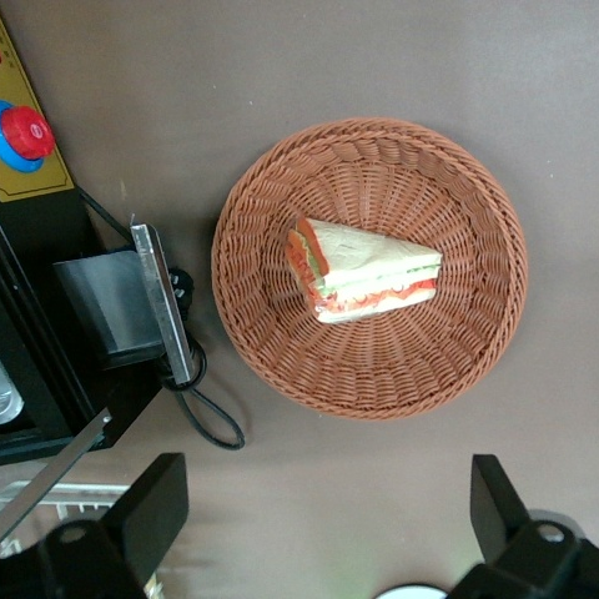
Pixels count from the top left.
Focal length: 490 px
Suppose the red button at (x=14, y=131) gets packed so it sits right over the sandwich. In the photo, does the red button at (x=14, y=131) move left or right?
right
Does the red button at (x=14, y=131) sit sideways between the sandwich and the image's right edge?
no
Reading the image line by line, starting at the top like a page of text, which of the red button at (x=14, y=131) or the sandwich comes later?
the sandwich
